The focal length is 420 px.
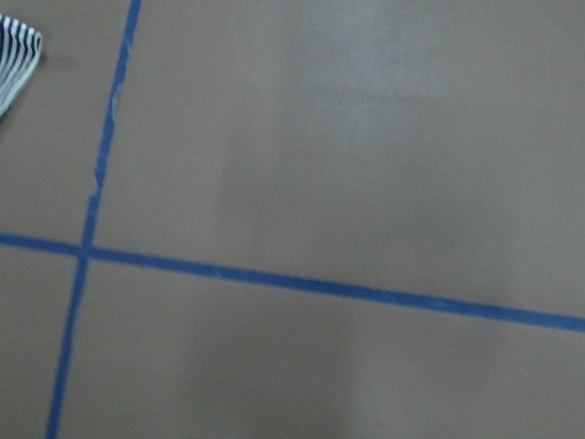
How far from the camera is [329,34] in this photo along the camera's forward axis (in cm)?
35.4

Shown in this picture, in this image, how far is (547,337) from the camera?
309 mm

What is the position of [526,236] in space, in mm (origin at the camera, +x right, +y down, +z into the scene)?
(176, 14, 320)

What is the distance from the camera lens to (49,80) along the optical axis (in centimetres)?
37.0

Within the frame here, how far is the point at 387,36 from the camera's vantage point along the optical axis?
1.149 feet

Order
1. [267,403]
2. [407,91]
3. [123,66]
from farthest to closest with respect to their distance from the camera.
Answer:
1. [123,66]
2. [407,91]
3. [267,403]

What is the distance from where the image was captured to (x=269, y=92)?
352mm

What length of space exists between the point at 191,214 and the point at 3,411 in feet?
0.713

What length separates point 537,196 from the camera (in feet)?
1.060

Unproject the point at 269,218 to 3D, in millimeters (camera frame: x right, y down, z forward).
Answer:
(-20, 0, 338)

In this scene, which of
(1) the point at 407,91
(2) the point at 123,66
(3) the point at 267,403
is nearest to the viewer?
(3) the point at 267,403

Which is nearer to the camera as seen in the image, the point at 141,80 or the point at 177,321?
the point at 177,321

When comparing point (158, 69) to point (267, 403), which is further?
point (158, 69)

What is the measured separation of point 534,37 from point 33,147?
42.8 centimetres

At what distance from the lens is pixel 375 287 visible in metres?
0.324

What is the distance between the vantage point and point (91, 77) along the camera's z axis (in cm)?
36.7

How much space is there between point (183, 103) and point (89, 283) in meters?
0.167

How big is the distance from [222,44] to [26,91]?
179 millimetres

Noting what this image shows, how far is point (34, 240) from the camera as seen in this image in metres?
0.352

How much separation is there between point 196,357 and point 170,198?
12.8 centimetres

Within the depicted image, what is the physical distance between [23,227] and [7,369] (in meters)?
0.115

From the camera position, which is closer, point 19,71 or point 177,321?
point 177,321

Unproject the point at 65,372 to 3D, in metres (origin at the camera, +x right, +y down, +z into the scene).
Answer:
(-0.182, 0.123, 0.336)
